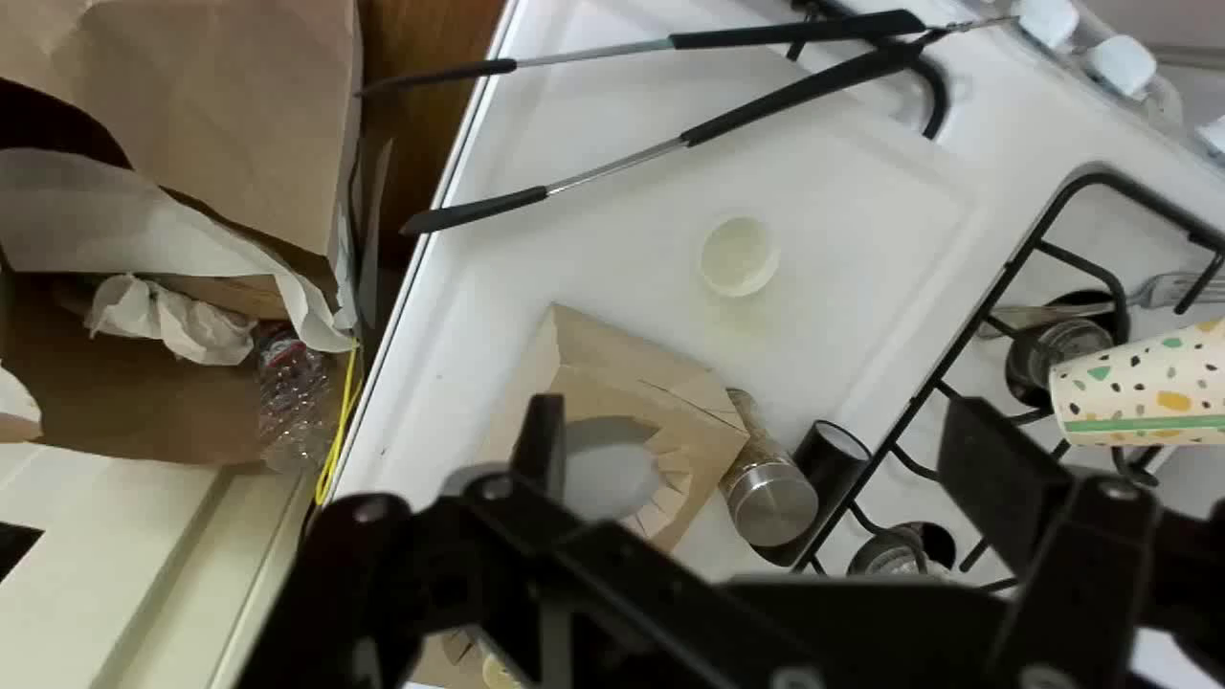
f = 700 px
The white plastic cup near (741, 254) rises 1.5cm from the countertop.
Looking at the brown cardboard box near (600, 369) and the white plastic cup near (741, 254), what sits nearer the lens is the brown cardboard box.
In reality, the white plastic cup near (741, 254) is 4.6cm wide.
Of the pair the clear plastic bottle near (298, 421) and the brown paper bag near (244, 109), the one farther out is the clear plastic bottle.
